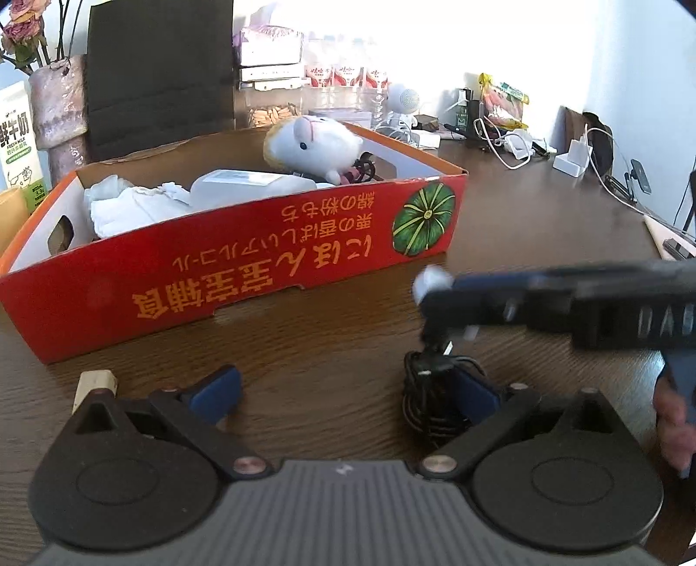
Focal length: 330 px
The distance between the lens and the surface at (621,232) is 37.8 centimeters.
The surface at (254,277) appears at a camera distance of 18.7 centimeters.
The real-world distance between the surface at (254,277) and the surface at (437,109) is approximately 74.7 centimeters.
